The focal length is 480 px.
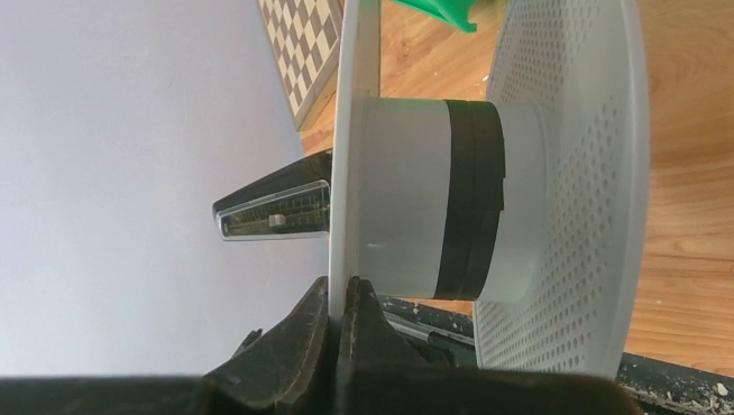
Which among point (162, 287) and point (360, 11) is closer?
point (360, 11)

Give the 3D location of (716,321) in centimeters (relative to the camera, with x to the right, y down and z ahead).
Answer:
(19.1, 6.2, 26.2)

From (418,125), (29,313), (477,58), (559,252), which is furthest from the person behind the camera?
(29,313)

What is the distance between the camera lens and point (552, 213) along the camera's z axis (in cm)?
15.9

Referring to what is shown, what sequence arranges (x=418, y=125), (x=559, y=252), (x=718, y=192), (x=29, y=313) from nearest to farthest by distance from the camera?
(x=559, y=252)
(x=418, y=125)
(x=718, y=192)
(x=29, y=313)

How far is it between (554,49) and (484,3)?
225 mm

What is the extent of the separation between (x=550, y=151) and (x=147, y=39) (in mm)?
827

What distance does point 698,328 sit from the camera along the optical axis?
27.2cm

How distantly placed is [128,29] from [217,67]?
0.500ft

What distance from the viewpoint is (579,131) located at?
14.1cm

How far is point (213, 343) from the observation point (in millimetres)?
820

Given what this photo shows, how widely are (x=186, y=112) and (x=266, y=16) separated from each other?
21.4 centimetres

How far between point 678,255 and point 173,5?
33.40 inches

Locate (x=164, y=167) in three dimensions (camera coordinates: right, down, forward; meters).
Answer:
(-0.344, -0.067, 0.810)

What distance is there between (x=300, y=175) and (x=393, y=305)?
0.776 ft

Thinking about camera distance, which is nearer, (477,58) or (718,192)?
(718,192)

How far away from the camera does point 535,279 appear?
171mm

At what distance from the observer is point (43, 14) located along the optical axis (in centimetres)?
76.0

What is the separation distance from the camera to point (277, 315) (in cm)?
86.4

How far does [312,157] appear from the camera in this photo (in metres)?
0.640

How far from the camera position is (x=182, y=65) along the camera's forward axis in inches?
32.78

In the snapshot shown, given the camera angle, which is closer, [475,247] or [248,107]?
[475,247]

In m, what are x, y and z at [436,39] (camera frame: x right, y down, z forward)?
(0.061, -0.148, 0.431)
